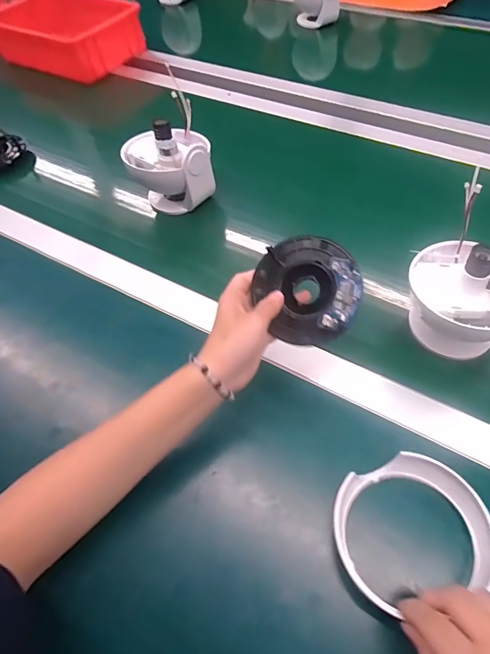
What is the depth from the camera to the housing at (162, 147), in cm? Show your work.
Edges: (165, 63), (180, 214)
Actual size parallel to the image plane: about 22.2 cm
Size in the image = sqrt((180 - 165)^2 + (214 - 63)^2) = 152 px
Focal length: about 400 px
Depth = focal length * actual size / size in the image = 400 * 22.2 / 152 = 58.4 cm
